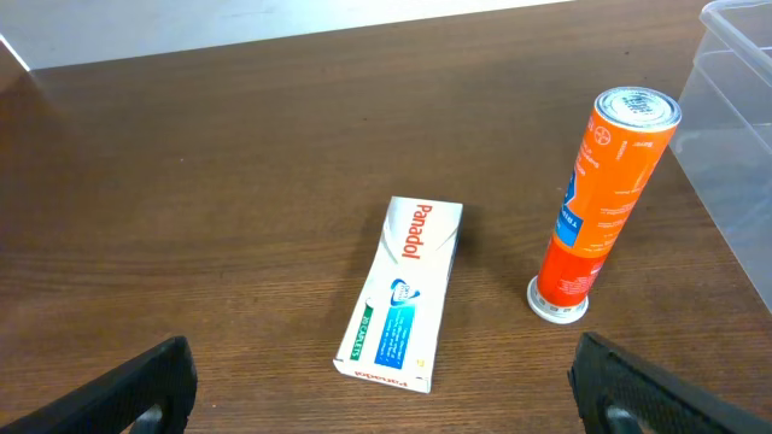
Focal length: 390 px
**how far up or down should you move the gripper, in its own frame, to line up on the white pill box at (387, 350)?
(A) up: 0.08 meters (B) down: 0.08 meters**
(B)

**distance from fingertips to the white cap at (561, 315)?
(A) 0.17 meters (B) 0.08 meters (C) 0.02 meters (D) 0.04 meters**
(A)

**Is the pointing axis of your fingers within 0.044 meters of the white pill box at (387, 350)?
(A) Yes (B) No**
(B)

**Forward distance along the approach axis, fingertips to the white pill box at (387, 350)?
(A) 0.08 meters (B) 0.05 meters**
(A)

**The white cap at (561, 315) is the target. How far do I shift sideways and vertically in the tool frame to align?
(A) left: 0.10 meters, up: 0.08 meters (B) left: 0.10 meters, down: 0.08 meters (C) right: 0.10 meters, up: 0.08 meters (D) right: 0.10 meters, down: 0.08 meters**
(D)

